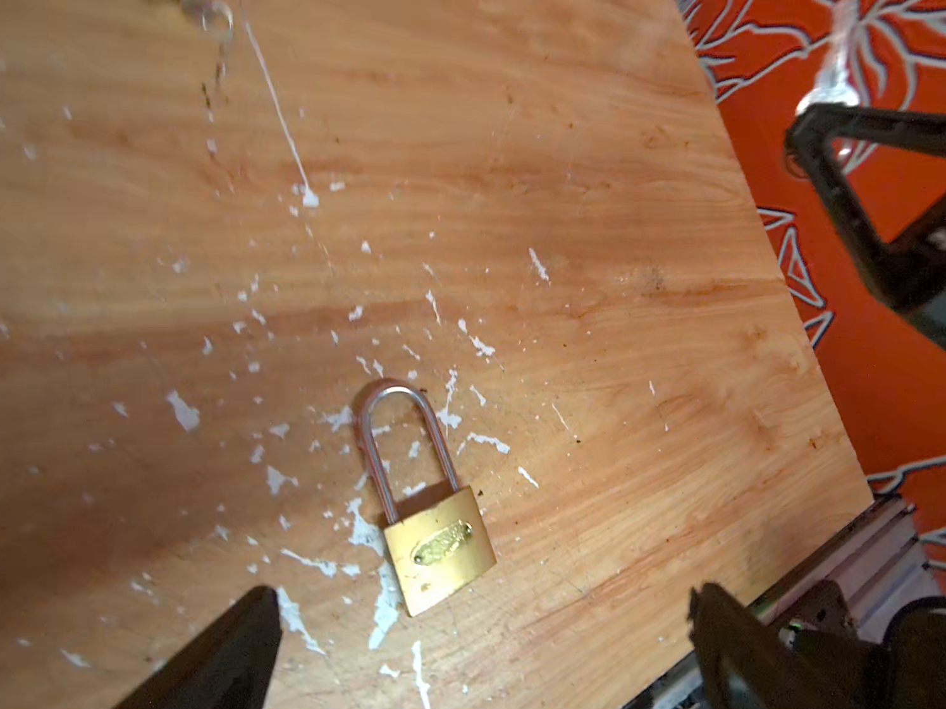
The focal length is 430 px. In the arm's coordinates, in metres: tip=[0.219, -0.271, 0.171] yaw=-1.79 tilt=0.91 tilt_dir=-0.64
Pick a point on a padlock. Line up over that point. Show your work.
Padlock: pixel (440, 548)
Where the gripper would land: (339, 561)
Offset right in the picture ≈ 0.050 m
Offset up in the picture ≈ 0.005 m
Picture right, in the arm's axes = (cos(yaw), sin(yaw)) = (cos(-1.79), sin(-1.79)) = (-0.217, -0.976)
Picture up, in the arm's axes = (-sin(yaw), cos(yaw)) = (0.976, -0.217)
Move = offset right × picture right + offset up × picture up = 0.050 × (-0.217, -0.976) + 0.005 × (0.976, -0.217) = (-0.006, -0.050) m
Goal = tip + move = (0.219, -0.271) + (-0.006, -0.050) = (0.213, -0.321) m
Length of the move = √((-0.006)² + (-0.050)²) = 0.050 m
Lined up before the move (within 0.02 m)? 0.050 ≥ 0.02, so no
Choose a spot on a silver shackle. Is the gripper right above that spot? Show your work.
Silver shackle: pixel (385, 388)
Where the gripper would land: (339, 561)
Offset right in the picture ≈ 0.017 m
Offset up in the picture ≈ 0.090 m
Picture right, in the arm's axes = (cos(yaw), sin(yaw)) = (cos(-1.79), sin(-1.79)) = (-0.217, -0.976)
Picture up, in the arm's axes = (-sin(yaw), cos(yaw)) = (0.976, -0.217)
Move = offset right × picture right + offset up × picture up = 0.017 × (-0.217, -0.976) + 0.090 × (0.976, -0.217) = (0.084, -0.036) m
Goal = tip + move = (0.219, -0.271) + (0.084, -0.036) = (0.303, -0.307) m
Length of the move = √(0.084² + (-0.036)²) = 0.091 m
Lined up (within 0.02 m)? 0.091 ≥ 0.02, so no
